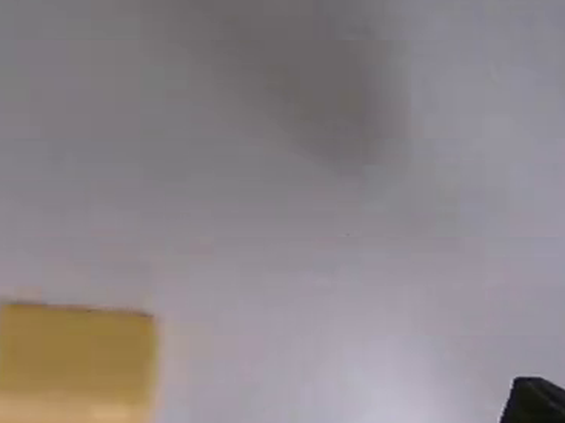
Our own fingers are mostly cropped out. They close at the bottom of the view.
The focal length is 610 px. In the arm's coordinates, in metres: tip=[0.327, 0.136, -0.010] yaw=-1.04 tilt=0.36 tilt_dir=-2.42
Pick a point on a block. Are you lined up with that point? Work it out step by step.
Block: pixel (70, 382)
Spot straight below the gripper: (208, 265)
Error right in the image ≈ -0.028 m
Error up in the image ≈ -0.016 m
Image right, in the arm's axes = (cos(yaw), sin(yaw)) = (cos(-1.04), sin(-1.04)) = (0.506, -0.862)
Image up, in the arm's axes = (-sin(yaw), cos(yaw)) = (0.862, 0.506)
Move = error right · image right + error up · image up = -0.028 · (0.506, -0.862) + (-0.016) · (0.862, 0.506) = (-0.028, 0.016) m
Goal = tip + move = (0.327, 0.136) + (-0.028, 0.016) = (0.299, 0.152) m
Length of the move = √((-0.028)² + 0.016²) = 0.032 m
Lined up (within 0.02 m)? 0.032 ≥ 0.02, so no
